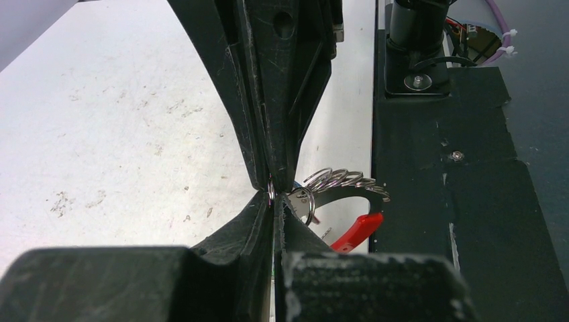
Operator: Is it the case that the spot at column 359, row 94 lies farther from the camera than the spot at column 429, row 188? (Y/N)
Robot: Y
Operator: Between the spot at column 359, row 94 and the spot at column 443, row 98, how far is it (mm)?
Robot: 92 millimetres
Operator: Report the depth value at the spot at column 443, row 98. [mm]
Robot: 323 millimetres
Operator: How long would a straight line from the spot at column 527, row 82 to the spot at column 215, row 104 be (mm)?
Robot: 366 millimetres
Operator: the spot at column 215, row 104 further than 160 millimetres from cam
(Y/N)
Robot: Y
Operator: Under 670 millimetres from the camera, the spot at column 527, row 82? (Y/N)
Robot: Y
